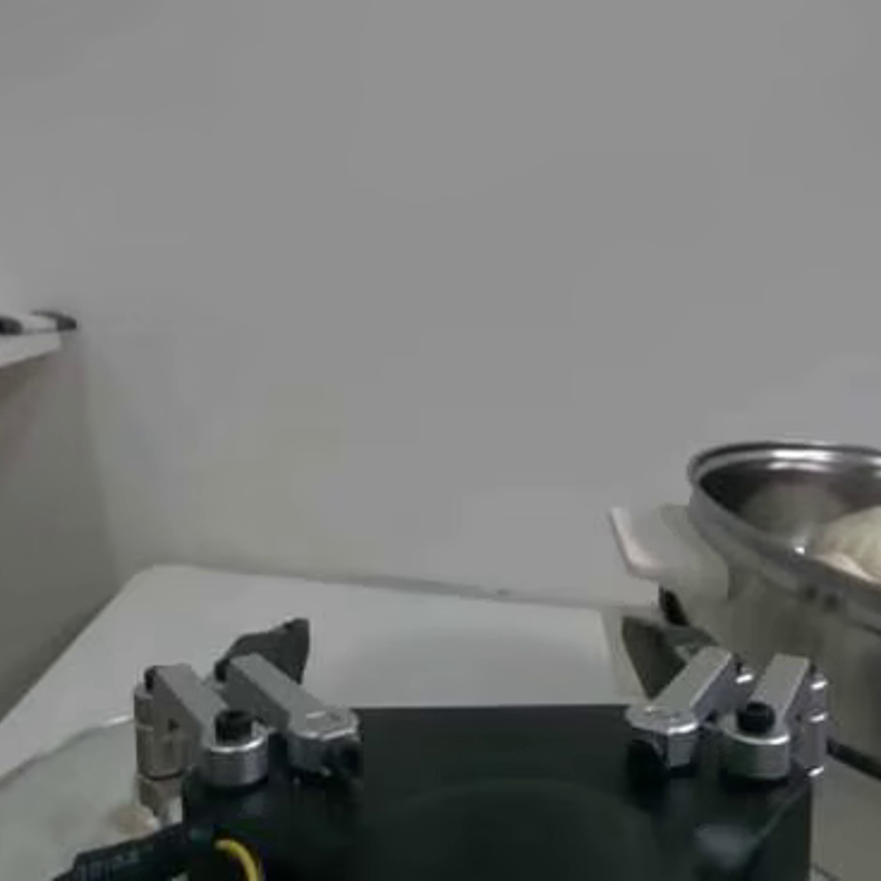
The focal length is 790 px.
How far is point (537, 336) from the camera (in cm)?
70.6
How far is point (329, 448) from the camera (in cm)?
74.7
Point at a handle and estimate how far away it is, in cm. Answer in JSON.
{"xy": [669, 554], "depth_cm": 37.6}
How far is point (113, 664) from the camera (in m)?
0.59
